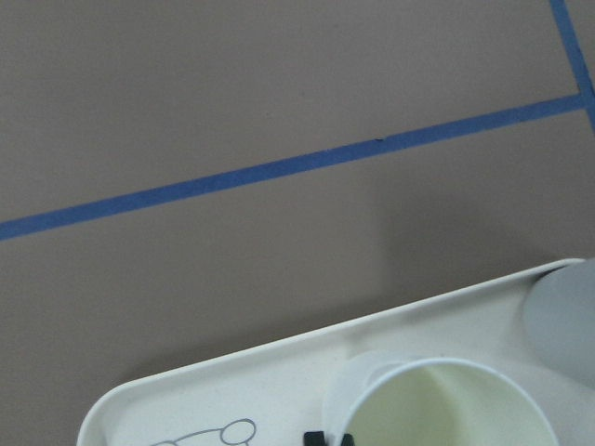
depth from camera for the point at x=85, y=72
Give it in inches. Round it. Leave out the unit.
11
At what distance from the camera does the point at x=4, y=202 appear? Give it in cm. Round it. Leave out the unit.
28
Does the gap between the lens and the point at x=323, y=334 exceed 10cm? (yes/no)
yes
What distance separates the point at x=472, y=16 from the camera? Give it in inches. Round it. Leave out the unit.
12
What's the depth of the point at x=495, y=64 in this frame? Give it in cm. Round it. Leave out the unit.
30
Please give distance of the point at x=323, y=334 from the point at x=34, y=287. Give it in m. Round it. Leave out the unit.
0.18
